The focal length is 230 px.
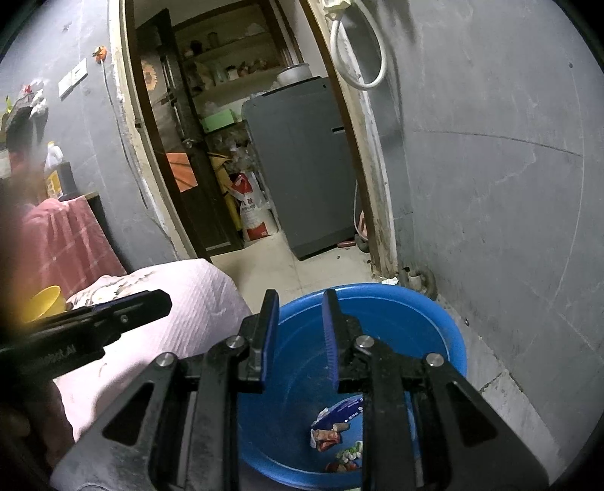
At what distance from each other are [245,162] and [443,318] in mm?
1600

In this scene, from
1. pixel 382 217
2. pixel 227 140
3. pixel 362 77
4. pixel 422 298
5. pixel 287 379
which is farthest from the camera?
pixel 227 140

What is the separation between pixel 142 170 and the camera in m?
0.609

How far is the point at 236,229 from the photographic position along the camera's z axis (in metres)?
1.647

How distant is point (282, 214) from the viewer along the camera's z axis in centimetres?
112.3

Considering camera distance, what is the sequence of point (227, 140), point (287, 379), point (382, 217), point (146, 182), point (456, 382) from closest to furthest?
point (456, 382) → point (287, 379) → point (146, 182) → point (382, 217) → point (227, 140)

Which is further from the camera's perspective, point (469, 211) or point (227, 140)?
point (227, 140)

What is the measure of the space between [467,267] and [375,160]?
447 mm

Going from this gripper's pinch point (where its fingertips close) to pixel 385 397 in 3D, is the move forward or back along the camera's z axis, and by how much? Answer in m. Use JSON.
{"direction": "back", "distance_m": 0.078}

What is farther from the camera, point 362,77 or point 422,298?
point 362,77

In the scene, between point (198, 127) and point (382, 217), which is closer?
point (382, 217)

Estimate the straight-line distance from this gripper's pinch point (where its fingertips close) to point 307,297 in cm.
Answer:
21.4

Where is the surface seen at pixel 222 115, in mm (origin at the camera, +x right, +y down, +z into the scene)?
(-588, -977, 1573)

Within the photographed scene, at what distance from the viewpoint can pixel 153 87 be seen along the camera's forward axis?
1112 millimetres

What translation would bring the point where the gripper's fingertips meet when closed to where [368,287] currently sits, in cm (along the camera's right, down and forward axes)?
(9.8, 3.0, 18.2)

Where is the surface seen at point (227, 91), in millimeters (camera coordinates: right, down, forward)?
(-602, -1267, 1618)

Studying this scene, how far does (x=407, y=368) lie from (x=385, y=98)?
0.777m

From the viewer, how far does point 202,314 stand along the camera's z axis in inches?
10.12

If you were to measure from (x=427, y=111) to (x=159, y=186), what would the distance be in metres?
0.842

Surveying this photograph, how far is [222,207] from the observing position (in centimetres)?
154.1

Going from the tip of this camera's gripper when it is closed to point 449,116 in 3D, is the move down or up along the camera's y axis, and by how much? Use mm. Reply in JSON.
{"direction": "up", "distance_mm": 336}

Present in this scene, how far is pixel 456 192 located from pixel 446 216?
0.096m

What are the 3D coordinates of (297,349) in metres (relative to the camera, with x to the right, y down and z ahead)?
(0.000, 0.174, 0.339)

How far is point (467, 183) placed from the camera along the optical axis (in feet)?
1.484

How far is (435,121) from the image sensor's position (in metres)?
0.474

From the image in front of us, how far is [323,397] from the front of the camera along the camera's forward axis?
1.235ft

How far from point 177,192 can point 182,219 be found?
106 millimetres
